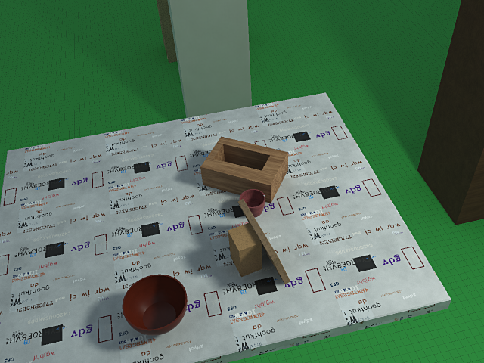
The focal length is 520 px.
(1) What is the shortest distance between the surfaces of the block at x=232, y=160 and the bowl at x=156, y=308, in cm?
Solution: 24.6
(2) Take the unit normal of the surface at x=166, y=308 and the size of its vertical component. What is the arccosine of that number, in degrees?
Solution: 0
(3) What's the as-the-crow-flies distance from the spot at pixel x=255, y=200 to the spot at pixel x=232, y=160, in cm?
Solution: 12.3
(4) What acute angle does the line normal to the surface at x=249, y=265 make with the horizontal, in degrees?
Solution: 0
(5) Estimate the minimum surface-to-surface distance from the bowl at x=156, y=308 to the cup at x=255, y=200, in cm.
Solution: 19.9
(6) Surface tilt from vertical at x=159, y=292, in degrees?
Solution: 35
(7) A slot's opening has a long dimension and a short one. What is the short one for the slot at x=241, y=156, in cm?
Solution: 4.6
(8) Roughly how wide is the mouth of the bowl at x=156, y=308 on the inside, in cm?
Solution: 9.4
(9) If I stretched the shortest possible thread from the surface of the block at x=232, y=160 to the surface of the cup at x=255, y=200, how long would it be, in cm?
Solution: 0.5
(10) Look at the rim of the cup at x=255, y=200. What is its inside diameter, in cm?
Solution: 4.4
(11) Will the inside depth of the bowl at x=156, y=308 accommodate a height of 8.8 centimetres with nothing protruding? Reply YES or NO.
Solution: NO.
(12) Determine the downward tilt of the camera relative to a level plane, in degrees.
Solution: 45
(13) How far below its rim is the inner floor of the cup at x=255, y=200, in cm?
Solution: 3.0
